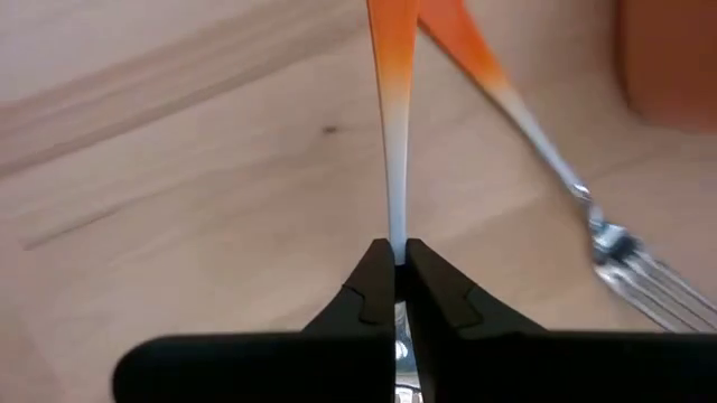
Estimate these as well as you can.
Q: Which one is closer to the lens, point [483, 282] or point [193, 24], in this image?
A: point [193, 24]
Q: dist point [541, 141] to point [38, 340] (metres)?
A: 0.228
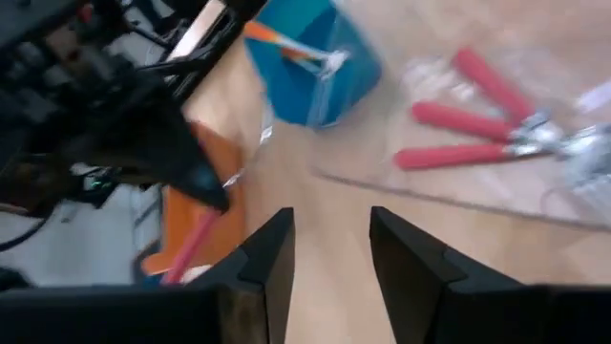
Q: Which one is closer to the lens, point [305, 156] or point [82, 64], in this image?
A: point [82, 64]
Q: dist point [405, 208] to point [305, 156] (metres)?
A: 0.153
